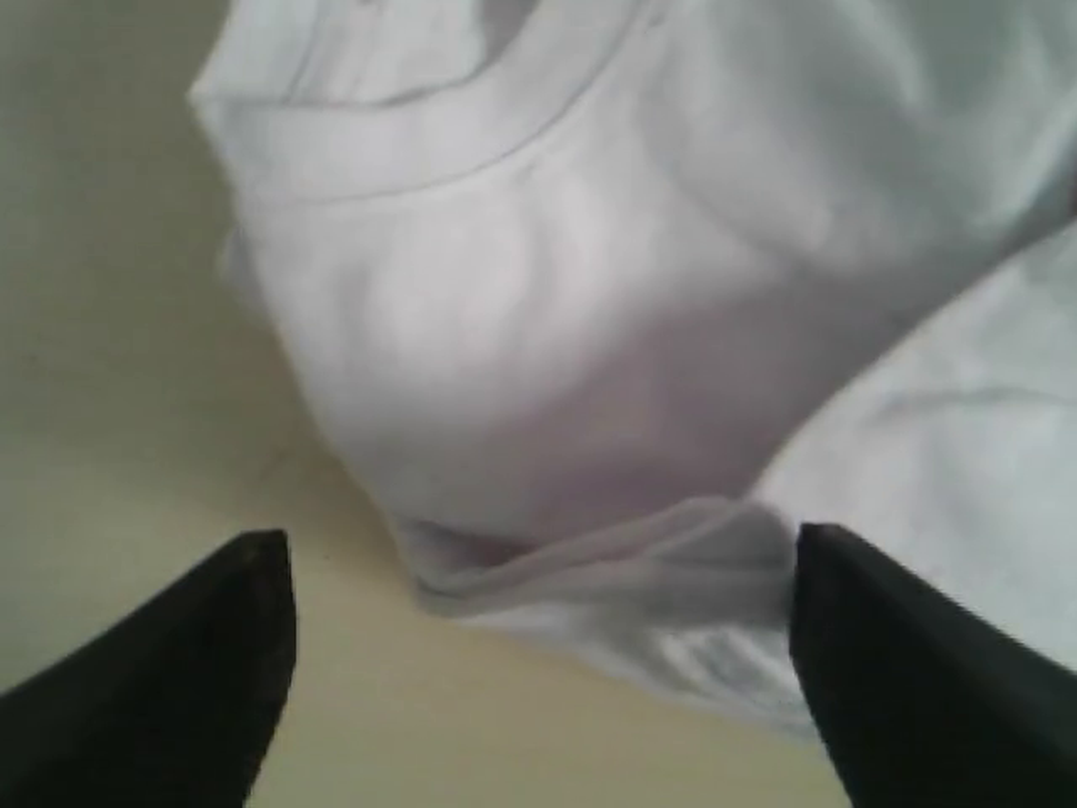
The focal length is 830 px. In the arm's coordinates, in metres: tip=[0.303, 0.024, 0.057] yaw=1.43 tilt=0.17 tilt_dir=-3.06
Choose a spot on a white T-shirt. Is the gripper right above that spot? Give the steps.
White T-shirt: at (566, 251)
Where the gripper would land: (554, 442)
Offset right in the image ≈ 0.002 m
Offset up in the image ≈ 0.044 m
Image right, in the arm's axes = (cos(yaw), sin(yaw)) = (cos(1.43), sin(1.43)) = (0.140, 0.990)
Image up, in the arm's axes = (-sin(yaw), cos(yaw)) = (-0.990, 0.140)
Move = offset right × image right + offset up × image up = 0.002 × (0.140, 0.990) + 0.044 × (-0.990, 0.140) = (-0.043, 0.008) m
Goal = tip + move = (0.303, 0.024) + (-0.043, 0.008) = (0.260, 0.032) m
Distance to move = √((-0.043)² + 0.008²) = 0.044 m
Lined up (within 0.02 m)? 0.044 ≥ 0.02, so no
